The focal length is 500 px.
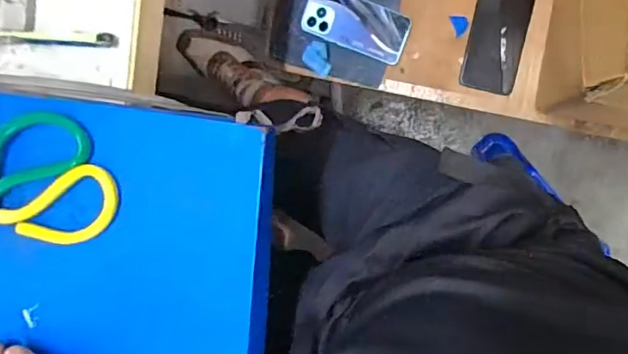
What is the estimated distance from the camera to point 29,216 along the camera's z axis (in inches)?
18.44

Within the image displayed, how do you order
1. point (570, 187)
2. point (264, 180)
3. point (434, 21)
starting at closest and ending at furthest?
point (264, 180), point (434, 21), point (570, 187)

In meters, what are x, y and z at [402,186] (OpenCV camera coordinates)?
(0.094, 0.010, 0.504)

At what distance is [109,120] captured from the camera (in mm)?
453

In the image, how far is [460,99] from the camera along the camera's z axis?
2.597 ft

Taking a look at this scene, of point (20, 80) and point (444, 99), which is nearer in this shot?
point (20, 80)

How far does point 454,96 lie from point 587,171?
0.538 m

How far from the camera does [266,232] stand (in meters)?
0.452

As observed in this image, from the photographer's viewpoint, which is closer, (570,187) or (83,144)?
(83,144)

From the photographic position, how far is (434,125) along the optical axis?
118.0cm

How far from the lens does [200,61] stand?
1.117 m

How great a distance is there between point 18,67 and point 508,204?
44.3cm

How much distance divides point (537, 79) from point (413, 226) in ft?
1.411

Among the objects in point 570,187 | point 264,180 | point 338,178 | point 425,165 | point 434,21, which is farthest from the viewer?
point 570,187

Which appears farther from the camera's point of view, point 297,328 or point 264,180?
point 297,328

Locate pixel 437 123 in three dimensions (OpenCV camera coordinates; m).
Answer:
(0.306, -0.131, 1.175)

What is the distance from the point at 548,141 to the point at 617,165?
0.173 m

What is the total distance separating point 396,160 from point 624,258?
36.12 inches

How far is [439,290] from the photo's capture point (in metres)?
0.365

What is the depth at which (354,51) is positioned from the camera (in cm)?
81.4

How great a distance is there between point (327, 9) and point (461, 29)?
0.709 ft

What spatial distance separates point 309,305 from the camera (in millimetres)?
526

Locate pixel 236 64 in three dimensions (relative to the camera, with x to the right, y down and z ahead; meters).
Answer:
(-0.144, -0.226, 1.077)
